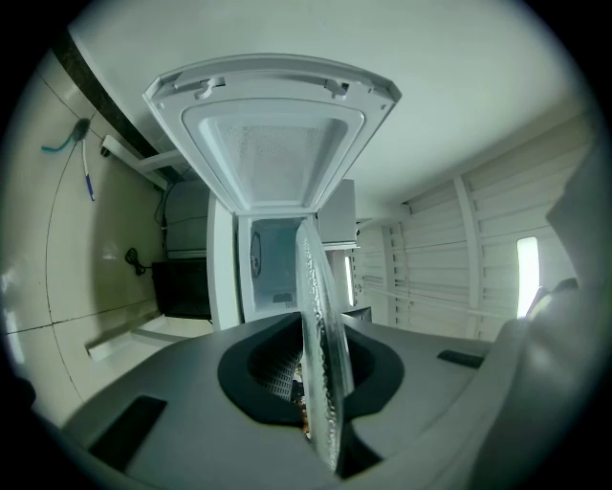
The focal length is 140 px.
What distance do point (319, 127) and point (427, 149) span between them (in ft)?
4.21

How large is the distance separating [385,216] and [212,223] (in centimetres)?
225.6

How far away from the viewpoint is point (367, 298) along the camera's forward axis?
3.28m

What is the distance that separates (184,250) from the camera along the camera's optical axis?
0.84 m

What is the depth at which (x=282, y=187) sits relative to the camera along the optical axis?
0.29 metres

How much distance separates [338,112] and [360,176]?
130.1cm

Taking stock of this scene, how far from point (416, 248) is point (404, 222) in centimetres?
51.4

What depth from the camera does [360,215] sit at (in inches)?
74.74

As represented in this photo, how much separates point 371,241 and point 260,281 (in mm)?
3102

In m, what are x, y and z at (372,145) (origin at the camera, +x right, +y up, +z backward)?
(0.442, 0.669, -0.831)

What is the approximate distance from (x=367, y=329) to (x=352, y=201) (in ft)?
3.82

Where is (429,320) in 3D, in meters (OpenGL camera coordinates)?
(1.934, -1.215, -1.727)

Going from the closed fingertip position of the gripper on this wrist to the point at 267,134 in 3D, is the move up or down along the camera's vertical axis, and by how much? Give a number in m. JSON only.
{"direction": "up", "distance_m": 0.192}

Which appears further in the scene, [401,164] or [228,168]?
[401,164]

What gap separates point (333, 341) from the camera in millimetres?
76

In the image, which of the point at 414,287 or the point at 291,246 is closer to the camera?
the point at 291,246

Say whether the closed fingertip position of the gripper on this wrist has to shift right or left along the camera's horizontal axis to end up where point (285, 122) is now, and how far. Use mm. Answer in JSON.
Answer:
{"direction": "left", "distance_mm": 34}

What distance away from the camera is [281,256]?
659mm

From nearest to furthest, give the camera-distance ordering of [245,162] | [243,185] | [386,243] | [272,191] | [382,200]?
[245,162]
[243,185]
[272,191]
[382,200]
[386,243]

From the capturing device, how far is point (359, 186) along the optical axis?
1430mm

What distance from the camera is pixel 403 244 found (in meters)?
2.38

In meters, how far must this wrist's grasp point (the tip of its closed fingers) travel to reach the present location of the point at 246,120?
0.21

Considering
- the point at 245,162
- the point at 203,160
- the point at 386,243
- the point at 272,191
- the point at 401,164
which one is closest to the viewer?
the point at 203,160

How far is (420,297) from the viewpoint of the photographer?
1.97 m

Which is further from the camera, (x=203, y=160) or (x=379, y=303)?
(x=379, y=303)

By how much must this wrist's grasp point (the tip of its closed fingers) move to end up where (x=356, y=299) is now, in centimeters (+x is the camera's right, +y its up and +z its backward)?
(131.8, -146.7, -359.4)

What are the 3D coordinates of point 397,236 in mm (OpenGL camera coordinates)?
(1715, 129, -2511)
